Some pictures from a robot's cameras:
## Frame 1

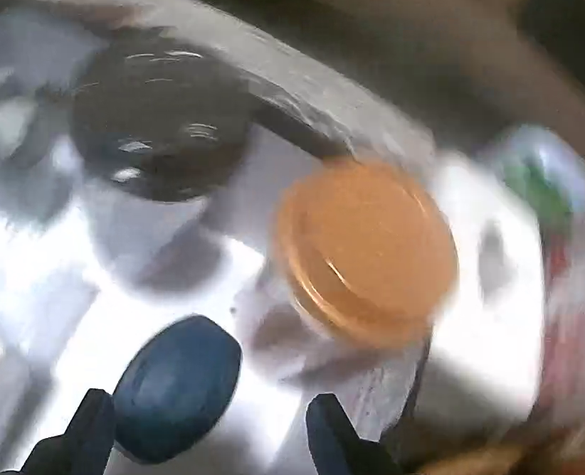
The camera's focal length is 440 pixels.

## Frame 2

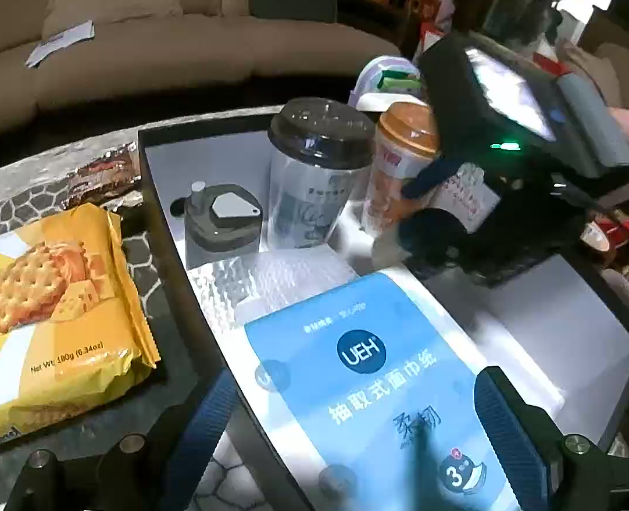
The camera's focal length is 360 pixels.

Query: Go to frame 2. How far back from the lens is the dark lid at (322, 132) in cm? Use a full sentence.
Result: From where the picture was taken, the dark lid at (322, 132) is about 23.1 centimetres away.
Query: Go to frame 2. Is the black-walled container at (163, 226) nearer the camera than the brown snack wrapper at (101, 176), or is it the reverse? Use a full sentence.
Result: Comparing how far the black-walled container at (163, 226) and the brown snack wrapper at (101, 176) are from the camera, the nearer is the black-walled container.
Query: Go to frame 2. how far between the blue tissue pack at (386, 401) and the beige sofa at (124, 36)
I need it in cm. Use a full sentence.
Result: Measured point to point, the blue tissue pack at (386, 401) and the beige sofa at (124, 36) are 110.9 centimetres apart.
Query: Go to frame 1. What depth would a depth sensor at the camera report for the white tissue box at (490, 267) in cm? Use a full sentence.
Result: By my estimate, the white tissue box at (490, 267) is 28.2 centimetres from the camera.
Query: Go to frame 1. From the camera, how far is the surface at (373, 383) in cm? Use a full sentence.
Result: The image puts the surface at (373, 383) at a depth of 21.6 centimetres.
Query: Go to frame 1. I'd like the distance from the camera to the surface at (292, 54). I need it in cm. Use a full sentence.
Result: Measured from the camera, the surface at (292, 54) is 46.0 centimetres away.
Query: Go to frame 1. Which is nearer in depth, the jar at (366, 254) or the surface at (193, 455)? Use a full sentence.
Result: Between the jar at (366, 254) and the surface at (193, 455), the one that comes first in depth is the jar at (366, 254).
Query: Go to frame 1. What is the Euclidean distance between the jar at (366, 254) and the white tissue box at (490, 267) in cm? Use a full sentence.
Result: The actual distance between the jar at (366, 254) and the white tissue box at (490, 267) is close to 15.6 centimetres.
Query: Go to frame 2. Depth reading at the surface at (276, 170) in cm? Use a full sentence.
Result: In camera coordinates, the surface at (276, 170) has a depth of 25.9 centimetres.
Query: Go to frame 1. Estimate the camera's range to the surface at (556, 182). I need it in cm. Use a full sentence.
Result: In camera coordinates, the surface at (556, 182) has a depth of 34.3 centimetres.
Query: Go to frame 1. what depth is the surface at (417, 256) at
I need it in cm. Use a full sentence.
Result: The image puts the surface at (417, 256) at a depth of 17.9 centimetres.
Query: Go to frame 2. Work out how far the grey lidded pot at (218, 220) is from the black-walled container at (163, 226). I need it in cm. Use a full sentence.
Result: The distance separating the grey lidded pot at (218, 220) and the black-walled container at (163, 226) is roughly 6.7 centimetres.
